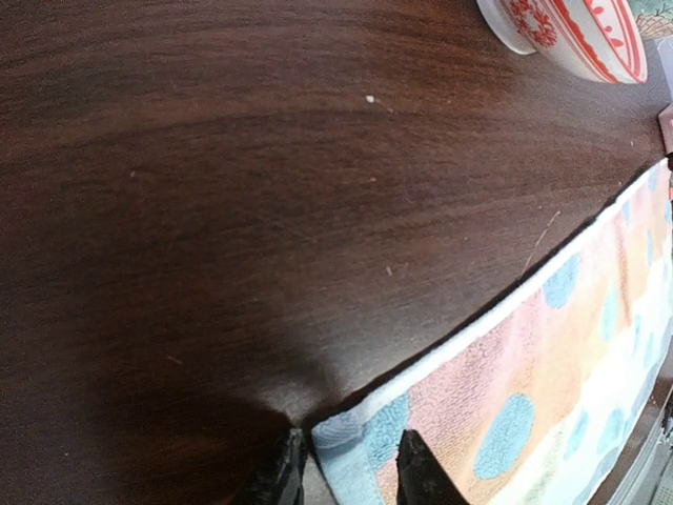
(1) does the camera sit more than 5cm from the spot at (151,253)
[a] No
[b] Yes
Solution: b
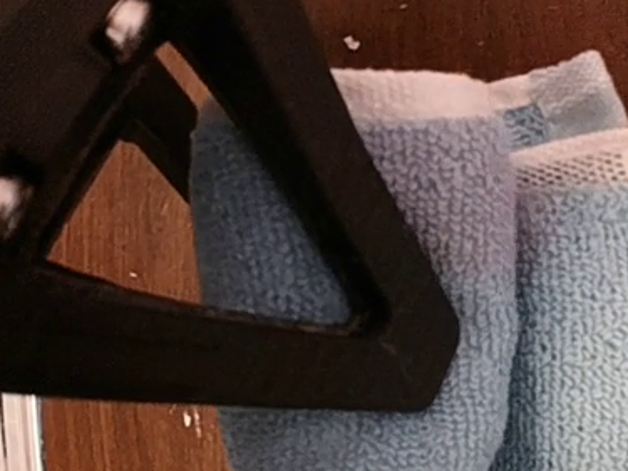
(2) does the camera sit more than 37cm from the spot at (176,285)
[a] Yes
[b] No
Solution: b
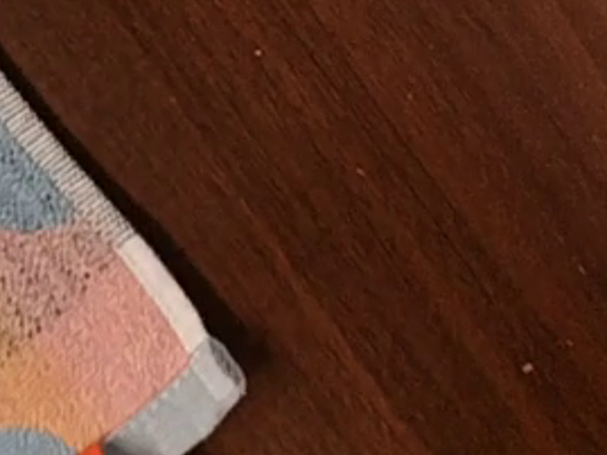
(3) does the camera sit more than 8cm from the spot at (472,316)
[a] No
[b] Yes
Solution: b
